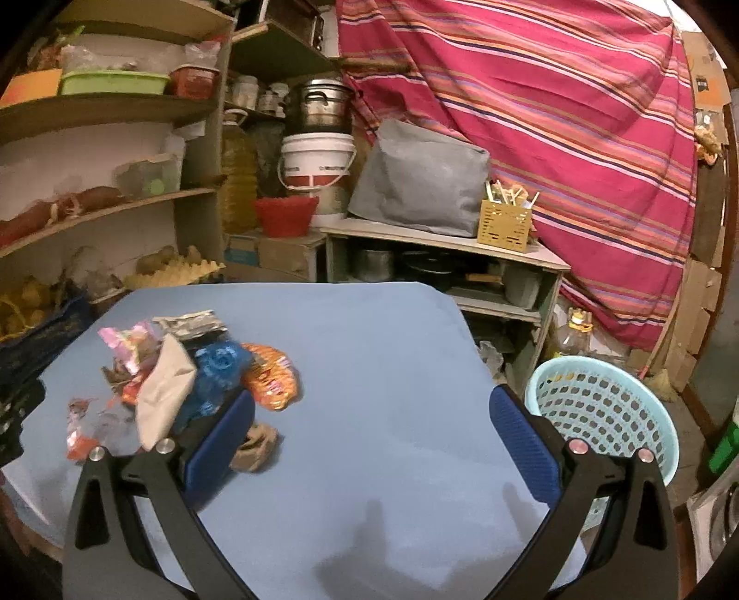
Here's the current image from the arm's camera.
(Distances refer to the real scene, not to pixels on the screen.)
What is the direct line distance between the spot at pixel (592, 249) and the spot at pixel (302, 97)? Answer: They're about 52.2 inches apart.
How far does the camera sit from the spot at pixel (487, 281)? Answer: Around 34.8 inches.
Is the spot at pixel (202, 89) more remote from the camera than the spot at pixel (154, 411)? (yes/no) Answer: Yes.
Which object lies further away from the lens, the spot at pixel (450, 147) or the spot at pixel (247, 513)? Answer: The spot at pixel (450, 147) sits farther back.
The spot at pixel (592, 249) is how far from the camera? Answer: Somewhere near 36.5 inches.
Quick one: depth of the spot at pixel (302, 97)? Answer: Close to 33.5 inches.
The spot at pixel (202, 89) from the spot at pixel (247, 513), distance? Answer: Close to 39.9 inches.
